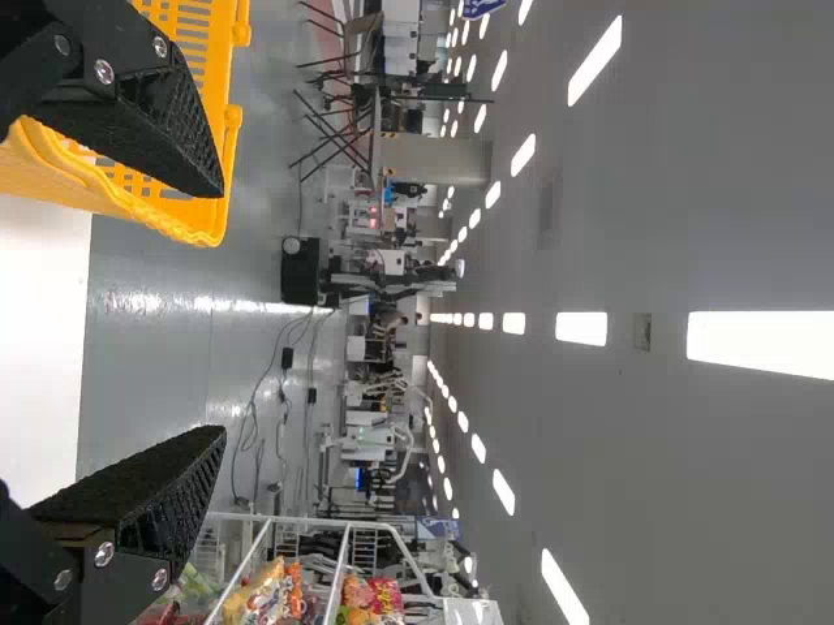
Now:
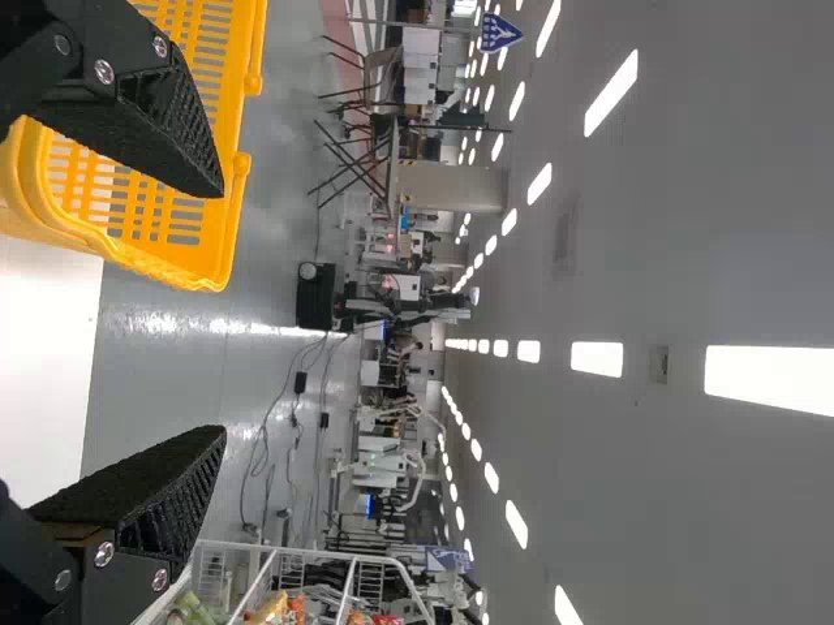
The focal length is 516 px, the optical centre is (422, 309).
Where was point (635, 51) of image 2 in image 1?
[619, 17]
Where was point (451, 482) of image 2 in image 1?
[438, 454]
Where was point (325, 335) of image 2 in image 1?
[310, 310]
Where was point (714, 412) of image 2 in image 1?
[696, 377]
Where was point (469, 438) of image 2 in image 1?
[456, 410]
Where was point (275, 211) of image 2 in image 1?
[258, 186]
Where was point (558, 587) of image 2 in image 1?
[544, 550]
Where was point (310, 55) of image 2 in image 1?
[288, 22]
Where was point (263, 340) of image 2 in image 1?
[249, 316]
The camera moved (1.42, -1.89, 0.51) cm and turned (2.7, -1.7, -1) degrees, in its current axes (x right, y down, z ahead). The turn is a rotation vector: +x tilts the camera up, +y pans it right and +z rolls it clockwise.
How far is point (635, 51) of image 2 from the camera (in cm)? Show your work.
In image 1: (619, 17)
Lens distortion: small
With the camera's turn undone = (619, 17) rotated by (-2.7, 1.7, 1) degrees = (636, 49)
Parallax in y = 49 - 51 = -2 px, too small to triangulate
Depth ≈ 420.4 cm
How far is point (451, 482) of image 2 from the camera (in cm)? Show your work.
In image 1: (438, 454)
Lens distortion: small
With the camera's turn undone = (438, 454) rotated by (-2.7, 1.7, 1) degrees = (451, 481)
Parallax in y = 481 - 482 = -1 px, too small to triangulate
Depth ≈ 898.2 cm
